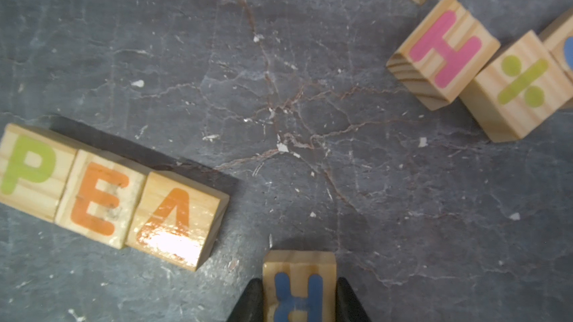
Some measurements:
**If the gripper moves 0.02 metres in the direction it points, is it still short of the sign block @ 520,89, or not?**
yes

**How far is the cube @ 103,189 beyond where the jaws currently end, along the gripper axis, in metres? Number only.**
0.014

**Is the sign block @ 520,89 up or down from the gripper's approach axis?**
up

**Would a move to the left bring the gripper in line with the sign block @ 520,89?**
no

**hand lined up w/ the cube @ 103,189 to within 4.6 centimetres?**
no

